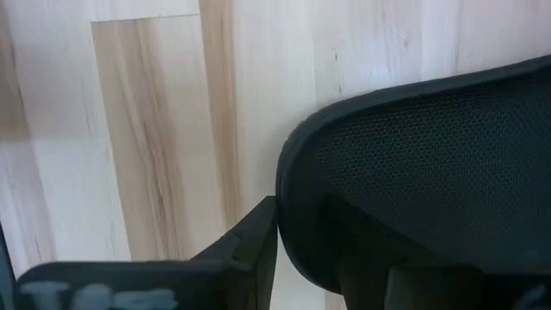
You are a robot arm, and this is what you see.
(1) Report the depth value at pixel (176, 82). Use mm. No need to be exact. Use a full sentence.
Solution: The range from the camera to pixel (176, 82) is 104 millimetres.
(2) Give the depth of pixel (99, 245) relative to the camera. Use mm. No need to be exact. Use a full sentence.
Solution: Pixel (99, 245) is at a depth of 116 millimetres.
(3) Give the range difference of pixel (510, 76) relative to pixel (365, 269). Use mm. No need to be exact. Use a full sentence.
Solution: The distance from the camera to pixel (510, 76) minus the distance to pixel (365, 269) comes out to 23 millimetres.
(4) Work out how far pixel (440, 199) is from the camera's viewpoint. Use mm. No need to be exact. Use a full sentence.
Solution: Pixel (440, 199) appears at a camera distance of 102 millimetres.
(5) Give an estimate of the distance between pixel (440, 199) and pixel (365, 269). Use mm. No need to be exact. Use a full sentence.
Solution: Taking depth into account, pixel (440, 199) and pixel (365, 269) are 51 millimetres apart.
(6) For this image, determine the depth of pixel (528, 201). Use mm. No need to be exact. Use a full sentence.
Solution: Pixel (528, 201) lies at roughly 102 millimetres from the camera.
